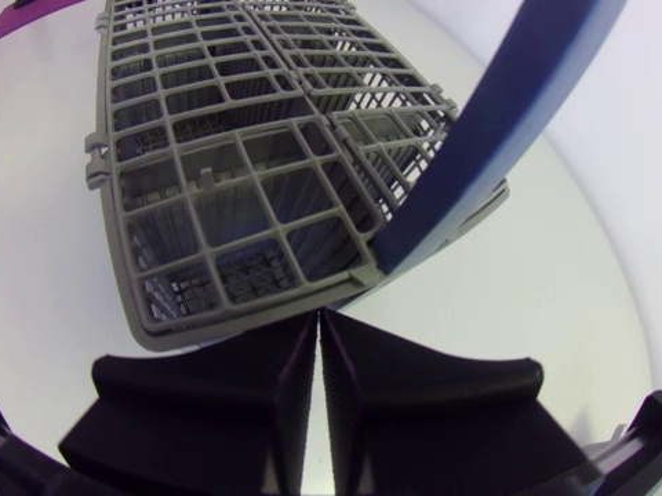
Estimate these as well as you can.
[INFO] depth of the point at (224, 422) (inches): 1.4
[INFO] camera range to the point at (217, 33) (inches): 4.6
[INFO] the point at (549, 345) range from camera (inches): 9.8
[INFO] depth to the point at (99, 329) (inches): 6.0
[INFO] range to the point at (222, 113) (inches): 3.8
